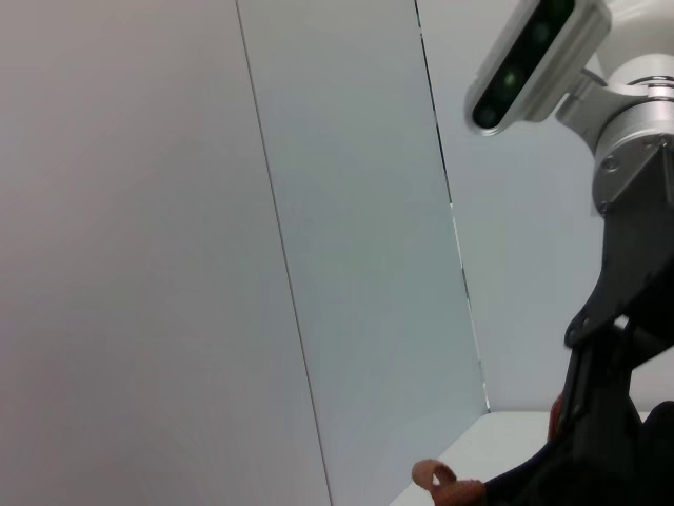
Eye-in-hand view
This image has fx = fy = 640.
Operator: Given the surface at x=440, y=285 and the surface at x=63, y=81, return the one closer to the camera.
Robot: the surface at x=63, y=81
Operator: Given the surface at x=384, y=103 and the surface at x=303, y=468, return the one closer to the camera.
Robot: the surface at x=303, y=468
Operator: Given the surface at x=480, y=393 and the surface at x=116, y=314, return the one closer to the camera.
Robot: the surface at x=116, y=314
Operator: depth from camera for the surface at x=250, y=121
Answer in cm.
Robot: 63.4 cm
Operator: Using depth, how far is the surface at x=116, y=314 from the surface at x=480, y=393, in cm?
Robot: 64.5 cm
Operator: How far are the surface at x=250, y=121 and the surface at x=384, y=103 from each other, in cm?
Robot: 26.9 cm
